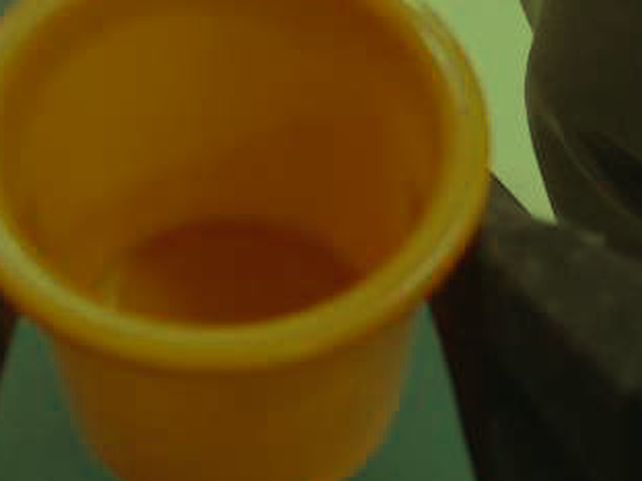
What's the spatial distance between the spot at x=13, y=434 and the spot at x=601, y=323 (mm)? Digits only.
109
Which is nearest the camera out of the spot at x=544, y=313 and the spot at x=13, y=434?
spot at x=544, y=313
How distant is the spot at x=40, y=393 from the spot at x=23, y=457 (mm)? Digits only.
11
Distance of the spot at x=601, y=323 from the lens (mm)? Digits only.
113
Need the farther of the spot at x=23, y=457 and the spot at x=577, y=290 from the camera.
spot at x=23, y=457
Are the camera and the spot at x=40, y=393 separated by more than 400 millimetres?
No
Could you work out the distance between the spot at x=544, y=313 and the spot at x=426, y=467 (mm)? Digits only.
85
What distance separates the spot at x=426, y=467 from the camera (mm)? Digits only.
195
